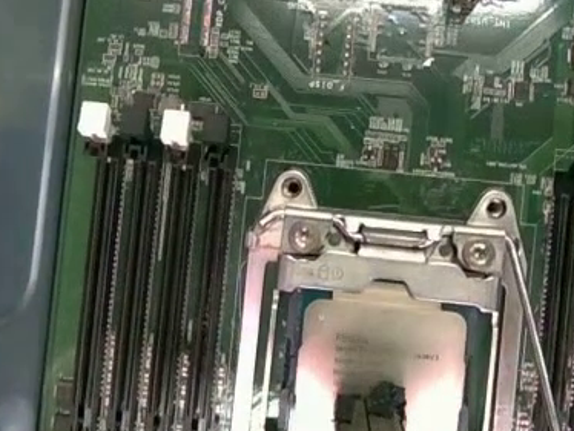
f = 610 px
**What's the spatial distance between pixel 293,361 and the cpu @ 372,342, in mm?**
It comes to 21 mm.

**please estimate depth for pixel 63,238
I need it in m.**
About 0.172 m from the camera.

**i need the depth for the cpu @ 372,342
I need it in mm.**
About 162 mm.

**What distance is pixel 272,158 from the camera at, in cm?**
Looks like 16.9 cm.

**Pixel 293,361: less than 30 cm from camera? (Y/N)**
Y

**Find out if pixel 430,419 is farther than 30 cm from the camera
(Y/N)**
N

